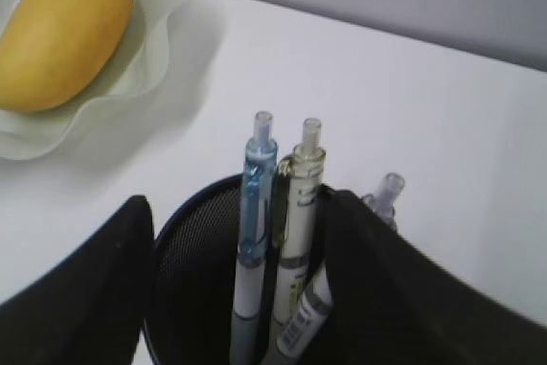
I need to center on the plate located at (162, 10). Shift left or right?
left
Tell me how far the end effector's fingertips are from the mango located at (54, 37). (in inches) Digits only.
8.2
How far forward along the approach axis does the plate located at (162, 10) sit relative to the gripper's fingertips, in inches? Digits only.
8.4
